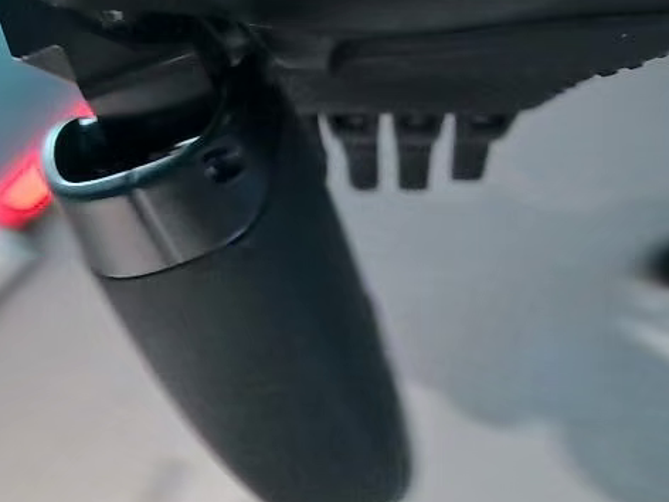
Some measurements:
Prompt: For this image, determine the depth of the spot at (372, 87). Answer in a sentence.
Response: The z-distance from the camera to the spot at (372, 87) is 3 inches.

Prompt: Less than 2 inches from the camera: is that where the spot at (340, 454) is?
Response: No.

Prompt: Give me the range from the camera to the spot at (338, 424). Answer in a sentence.
Response: The range from the camera to the spot at (338, 424) is 3 inches.

Prompt: Depth of the spot at (418, 169) from the viewer? Answer in a sentence.
Response: The distance between the lens and the spot at (418, 169) is 6 inches.

Prompt: Length of the straight line joining the spot at (338, 424) and the spot at (372, 87)? Answer in a sentence.
Response: The spot at (372, 87) lies at a distance from the spot at (338, 424) of about 2 inches.

Prompt: dist the spot at (340, 454) to the spot at (369, 65)? Reply in plain English.
Response: Straight-line distance, the spot at (340, 454) to the spot at (369, 65): 3 inches.

